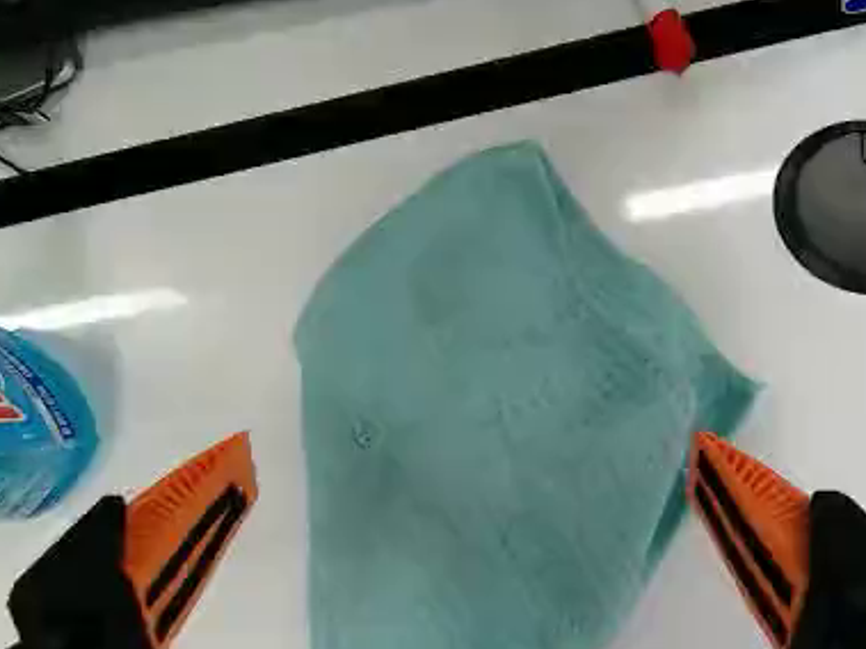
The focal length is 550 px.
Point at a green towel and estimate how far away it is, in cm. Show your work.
Location: (512, 385)
Edge pixels: (308, 604), (657, 278)
Apparent size = sqrt((657 - 308)^2 + (604 - 278)^2) = 478 px
True size: about 22.0 cm
Depth = focal length * true size / apparent size = 550 * 22.0 / 478 = 25.3 cm
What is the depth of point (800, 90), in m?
0.284
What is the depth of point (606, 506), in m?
0.229
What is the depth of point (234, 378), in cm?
29.1
